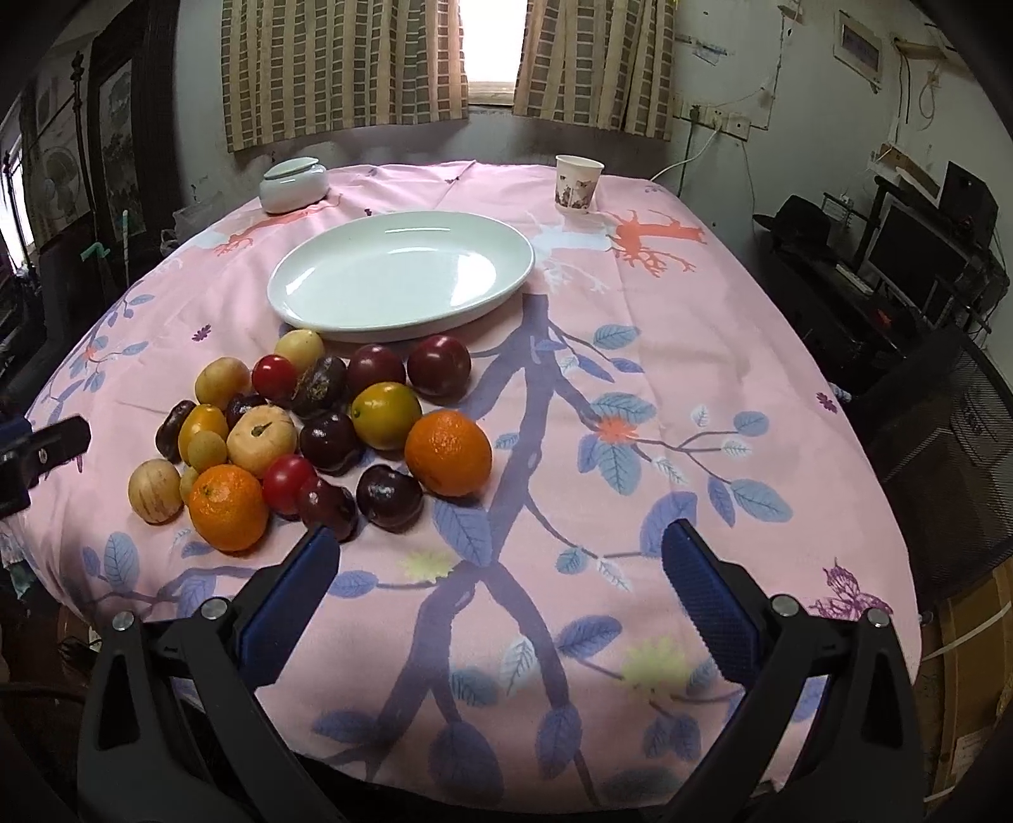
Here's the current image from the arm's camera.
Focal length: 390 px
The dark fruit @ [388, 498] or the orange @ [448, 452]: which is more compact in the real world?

the dark fruit

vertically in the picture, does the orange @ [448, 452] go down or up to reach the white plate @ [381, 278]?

up

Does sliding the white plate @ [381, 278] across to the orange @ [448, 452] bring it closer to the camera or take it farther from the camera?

closer

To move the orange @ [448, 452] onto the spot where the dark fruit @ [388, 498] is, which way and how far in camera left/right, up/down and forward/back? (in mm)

30 mm left, then 22 mm down, then 4 mm back

